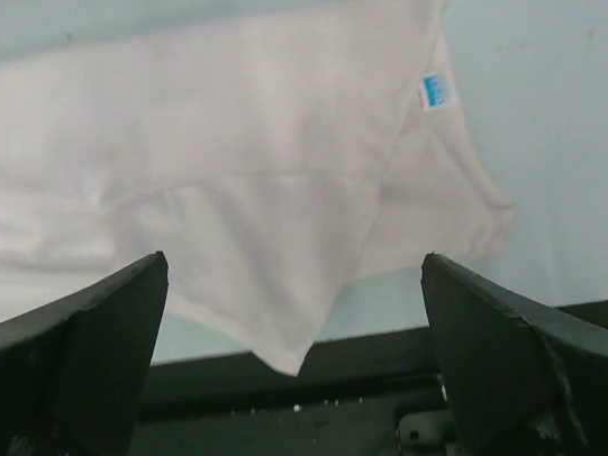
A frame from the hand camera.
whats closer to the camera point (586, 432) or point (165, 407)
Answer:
Of point (586, 432) and point (165, 407), the one in front from the camera's view is point (586, 432).
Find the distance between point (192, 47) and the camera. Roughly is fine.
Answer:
Looking through the camera, point (192, 47) is about 12 in away.
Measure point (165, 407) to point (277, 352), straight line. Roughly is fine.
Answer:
A straight line from point (165, 407) to point (277, 352) would be 4 in long.
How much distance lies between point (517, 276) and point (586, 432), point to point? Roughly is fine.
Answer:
The real-world distance between point (517, 276) and point (586, 432) is approximately 10 in.
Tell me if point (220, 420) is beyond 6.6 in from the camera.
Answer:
Yes.
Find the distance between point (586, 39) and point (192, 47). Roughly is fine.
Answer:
The estimated distance from point (192, 47) to point (586, 39) is 10 in.
